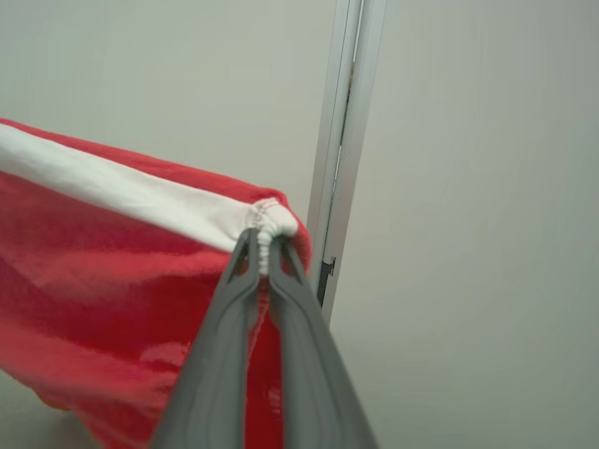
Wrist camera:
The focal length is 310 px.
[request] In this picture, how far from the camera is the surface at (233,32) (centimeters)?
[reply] 52.7
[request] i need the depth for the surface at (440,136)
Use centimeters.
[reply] 47.6
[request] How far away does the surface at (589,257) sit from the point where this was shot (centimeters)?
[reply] 45.3
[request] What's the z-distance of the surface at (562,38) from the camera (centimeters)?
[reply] 41.1
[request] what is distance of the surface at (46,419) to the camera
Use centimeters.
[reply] 30.7
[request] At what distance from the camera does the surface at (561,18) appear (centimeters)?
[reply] 40.5
